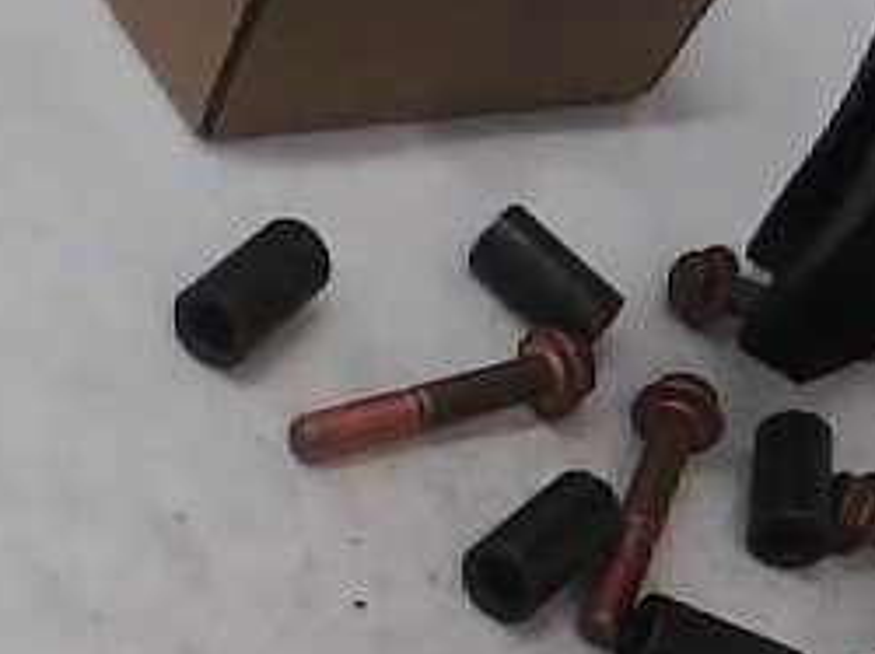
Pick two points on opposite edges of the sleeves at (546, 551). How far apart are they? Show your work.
Physical size ~ 1.8 cm
Edges: (513, 511), (573, 584)
Size in the image = sqrt((573 - 513)**2 + (584 - 511)**2) = 94 px
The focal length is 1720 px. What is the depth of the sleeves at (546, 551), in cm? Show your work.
Distance = focal length * physical size / size in the image = 1720 * 1.8 / 94 = 32.9 cm
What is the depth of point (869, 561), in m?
0.386
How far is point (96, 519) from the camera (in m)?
0.302
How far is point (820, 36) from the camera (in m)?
0.522
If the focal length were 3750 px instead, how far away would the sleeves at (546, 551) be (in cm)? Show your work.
Distance = focal length * physical size / size in the image = 3750 * 1.8 / 94 = 71.8 cm
